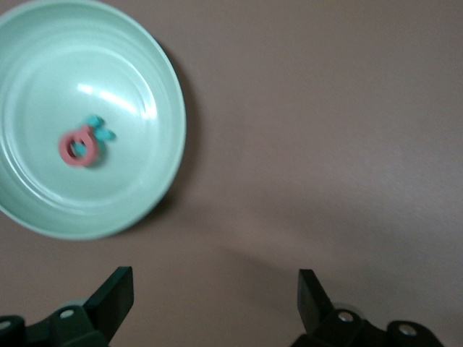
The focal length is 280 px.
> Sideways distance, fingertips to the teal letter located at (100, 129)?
Around 110 mm left.
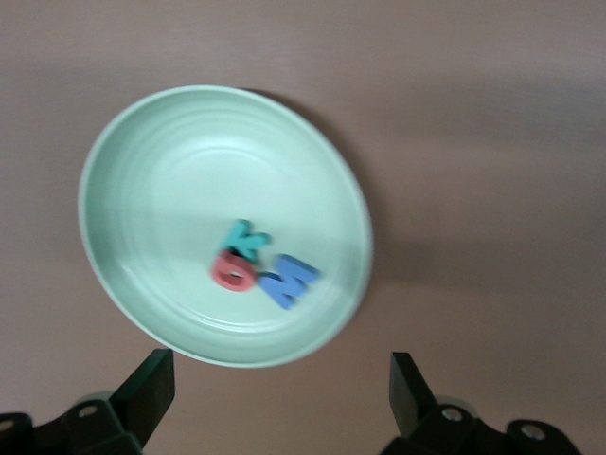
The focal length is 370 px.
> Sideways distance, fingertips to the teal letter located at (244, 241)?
Around 32 mm left.
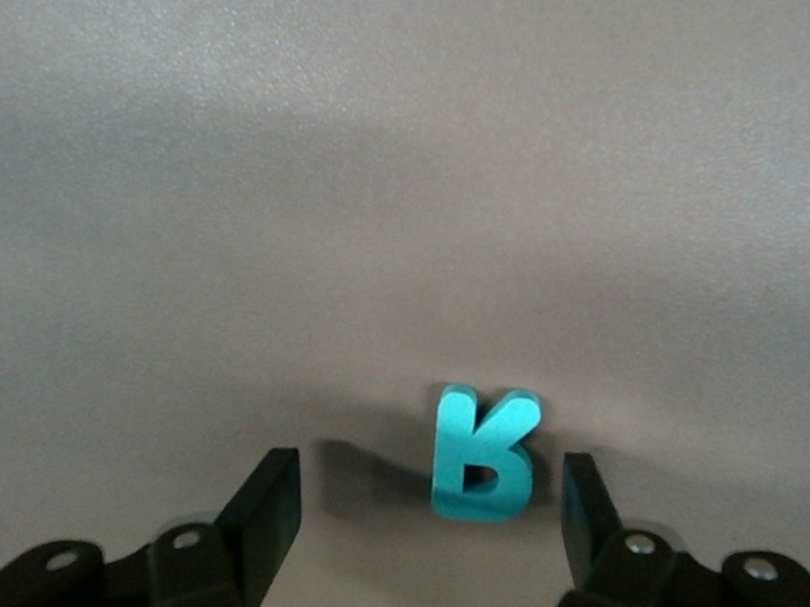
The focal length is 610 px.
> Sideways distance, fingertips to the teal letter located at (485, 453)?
Around 14 mm right.
